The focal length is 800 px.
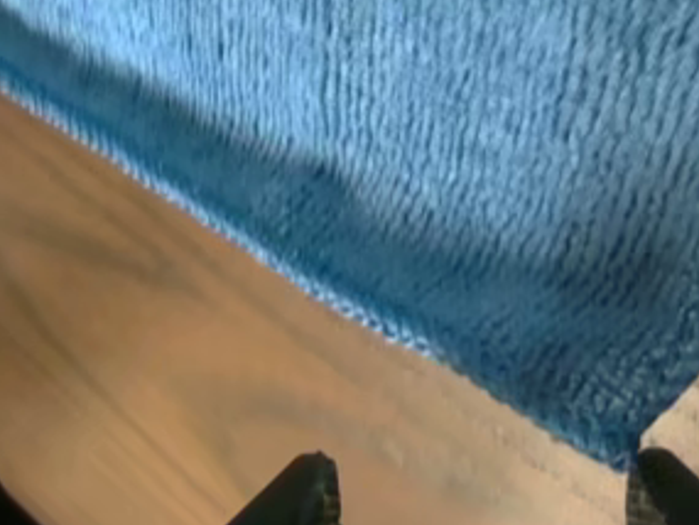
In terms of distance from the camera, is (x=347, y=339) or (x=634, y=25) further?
(x=347, y=339)

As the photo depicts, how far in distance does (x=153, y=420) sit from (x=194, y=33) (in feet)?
0.417

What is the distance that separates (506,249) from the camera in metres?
0.104

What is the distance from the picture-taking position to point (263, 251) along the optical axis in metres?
0.127

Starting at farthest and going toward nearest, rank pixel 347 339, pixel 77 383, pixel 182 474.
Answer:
pixel 77 383 → pixel 182 474 → pixel 347 339

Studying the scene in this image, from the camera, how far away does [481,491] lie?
142 mm

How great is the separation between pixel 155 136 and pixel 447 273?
0.061 m

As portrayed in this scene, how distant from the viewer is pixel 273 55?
119 millimetres

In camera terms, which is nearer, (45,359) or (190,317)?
(190,317)

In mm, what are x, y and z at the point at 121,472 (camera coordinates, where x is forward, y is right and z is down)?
(263, -69, 64)

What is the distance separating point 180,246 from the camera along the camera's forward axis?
0.568 ft

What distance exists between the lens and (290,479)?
0.087 m

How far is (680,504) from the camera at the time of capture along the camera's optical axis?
7.4 cm

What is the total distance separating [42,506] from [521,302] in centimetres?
29.1

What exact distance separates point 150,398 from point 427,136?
0.459 ft

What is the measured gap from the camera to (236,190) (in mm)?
132

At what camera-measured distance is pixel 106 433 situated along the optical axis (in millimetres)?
255

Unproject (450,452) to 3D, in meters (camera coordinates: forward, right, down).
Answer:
(0.143, 0.018, 0.034)

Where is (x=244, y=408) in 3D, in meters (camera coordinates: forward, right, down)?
(0.188, -0.023, 0.033)

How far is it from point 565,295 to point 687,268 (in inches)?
0.67

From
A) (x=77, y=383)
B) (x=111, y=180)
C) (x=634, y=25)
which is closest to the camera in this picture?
(x=634, y=25)

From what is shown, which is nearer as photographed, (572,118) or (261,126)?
(572,118)

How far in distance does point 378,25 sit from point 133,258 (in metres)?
0.105
